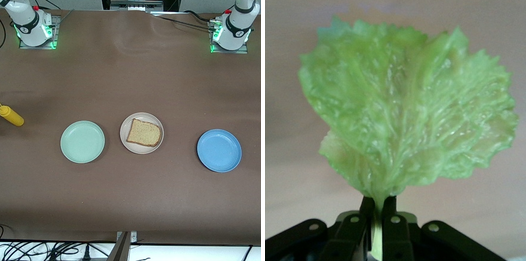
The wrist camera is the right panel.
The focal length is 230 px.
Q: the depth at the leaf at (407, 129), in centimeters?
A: The leaf at (407, 129) sits about 13.3 centimeters away.
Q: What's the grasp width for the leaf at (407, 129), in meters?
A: It measures about 0.112 meters.
